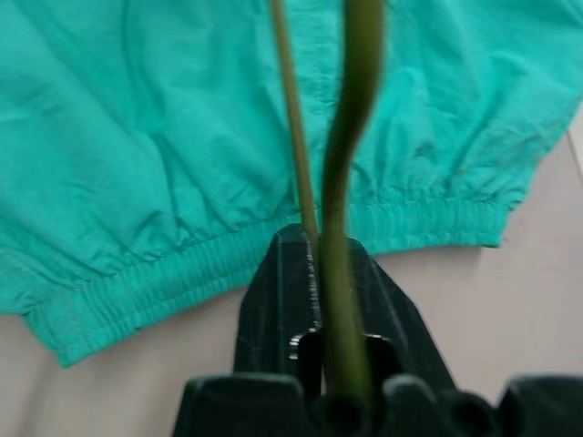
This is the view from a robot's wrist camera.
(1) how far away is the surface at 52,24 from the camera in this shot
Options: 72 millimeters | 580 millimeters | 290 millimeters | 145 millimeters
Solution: 145 millimeters
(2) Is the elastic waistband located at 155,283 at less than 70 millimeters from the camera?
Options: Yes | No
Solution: No
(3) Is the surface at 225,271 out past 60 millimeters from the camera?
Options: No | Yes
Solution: Yes
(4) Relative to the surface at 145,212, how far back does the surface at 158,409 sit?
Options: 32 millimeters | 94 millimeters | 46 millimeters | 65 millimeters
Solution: 32 millimeters
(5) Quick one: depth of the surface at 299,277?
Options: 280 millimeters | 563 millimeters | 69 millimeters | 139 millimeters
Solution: 69 millimeters
